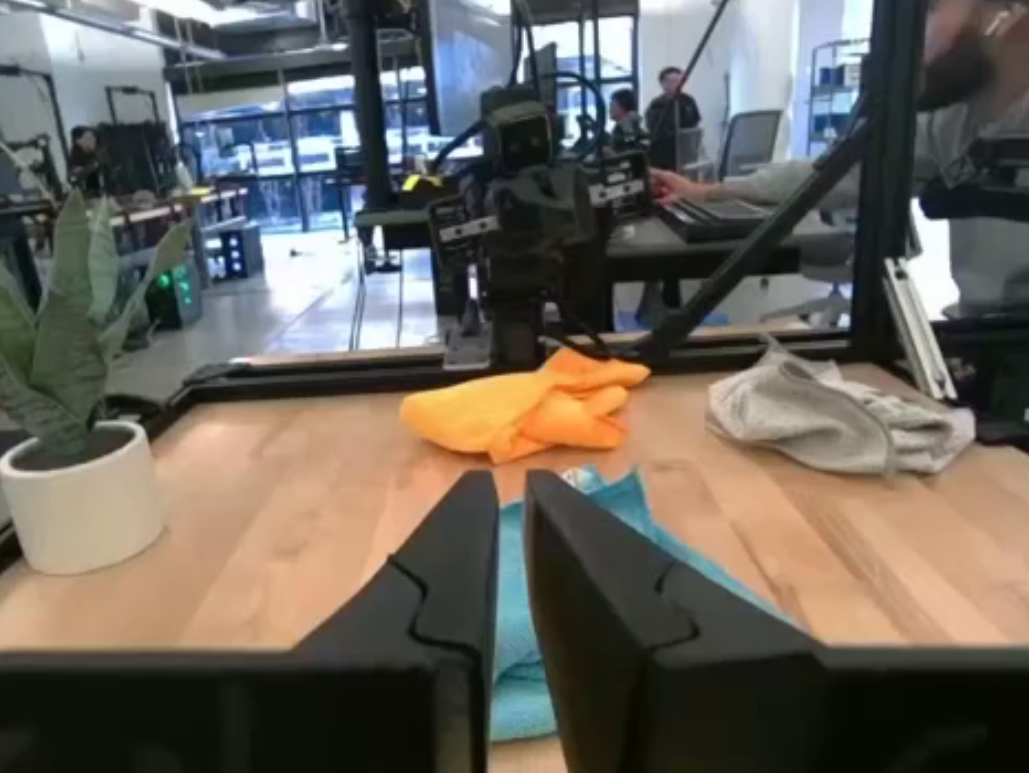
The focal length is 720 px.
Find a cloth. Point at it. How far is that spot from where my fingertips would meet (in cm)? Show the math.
Where the fingertips would meet: pixel (511, 508), depth ≈ 11.0 cm
Cloth: pixel (520, 411), depth ≈ 59.6 cm
Forward = object depth − fingertip depth = 59.6 − 11.0 = 48.6 cm
Right of the fingertips ≈ 5.2 cm
Down from the fingertips ≈ 0.5 cm
Distance = √(forward² + right² + down²) = √(48.6² + 5.2² + 0.5²) = 48.9 cm
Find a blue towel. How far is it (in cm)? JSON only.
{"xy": [520, 718], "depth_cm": 32.1}
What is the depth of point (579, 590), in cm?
7.5
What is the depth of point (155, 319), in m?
5.025
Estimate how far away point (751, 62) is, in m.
3.546
